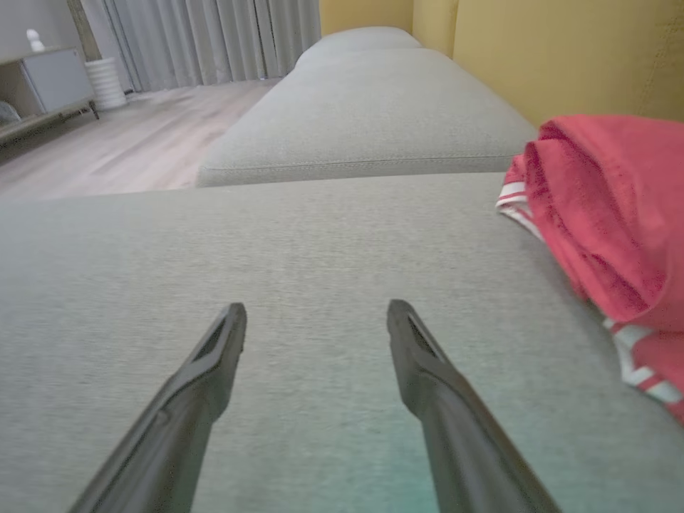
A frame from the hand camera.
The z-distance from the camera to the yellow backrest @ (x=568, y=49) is 0.54 meters.
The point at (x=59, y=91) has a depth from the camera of 2.20 meters.
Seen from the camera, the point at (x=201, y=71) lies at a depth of 3.35 meters.
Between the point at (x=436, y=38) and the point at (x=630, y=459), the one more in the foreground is the point at (x=630, y=459).
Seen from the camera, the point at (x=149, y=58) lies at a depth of 3.29 meters.
